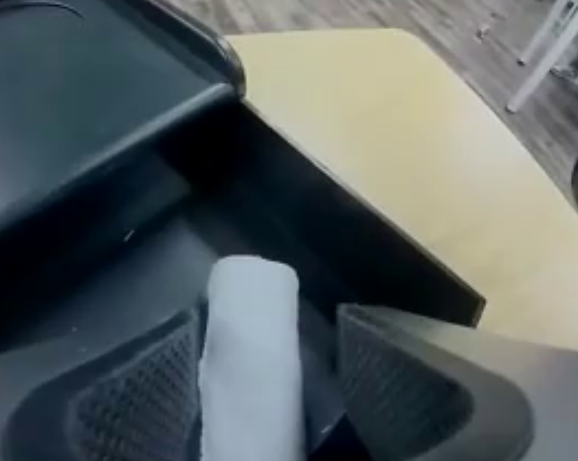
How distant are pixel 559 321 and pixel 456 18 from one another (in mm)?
2559

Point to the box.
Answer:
[350, 222]

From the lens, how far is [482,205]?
21.4 cm

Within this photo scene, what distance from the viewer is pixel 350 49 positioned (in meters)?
0.265

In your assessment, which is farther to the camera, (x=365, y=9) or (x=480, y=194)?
(x=365, y=9)

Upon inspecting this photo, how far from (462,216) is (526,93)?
69.60 inches

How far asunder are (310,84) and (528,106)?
2044mm

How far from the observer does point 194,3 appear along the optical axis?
1.394 metres

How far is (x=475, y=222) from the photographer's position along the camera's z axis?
20.6 cm

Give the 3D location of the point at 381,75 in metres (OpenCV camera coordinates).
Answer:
(0.080, -0.128, 0.255)

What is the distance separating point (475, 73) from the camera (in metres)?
1.649

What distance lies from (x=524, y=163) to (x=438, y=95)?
9.3 cm

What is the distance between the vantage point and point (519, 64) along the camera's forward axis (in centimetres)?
185.6

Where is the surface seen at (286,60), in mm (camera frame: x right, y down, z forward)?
(-1, -134, 240)

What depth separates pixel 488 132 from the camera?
0.828ft

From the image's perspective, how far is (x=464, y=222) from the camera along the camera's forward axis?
0.203m

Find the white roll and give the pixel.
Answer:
(251, 354)
